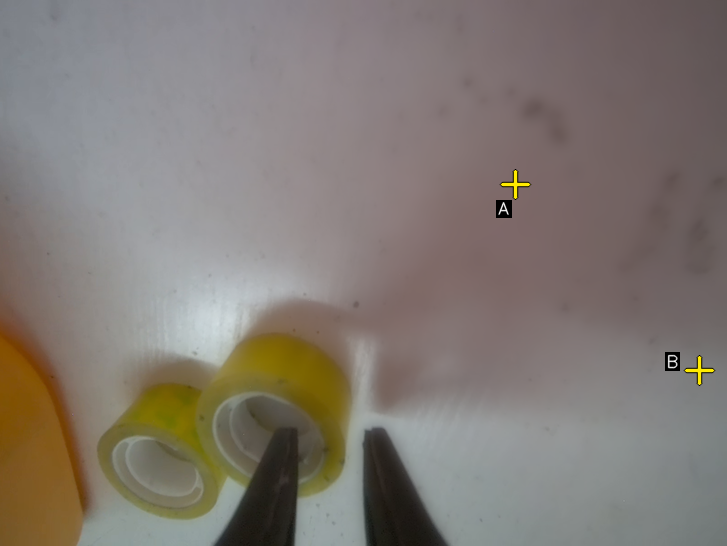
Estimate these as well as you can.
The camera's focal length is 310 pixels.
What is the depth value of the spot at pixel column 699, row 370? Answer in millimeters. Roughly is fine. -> 89
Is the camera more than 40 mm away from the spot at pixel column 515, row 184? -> yes
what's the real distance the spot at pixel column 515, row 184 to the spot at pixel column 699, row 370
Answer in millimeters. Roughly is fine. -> 70
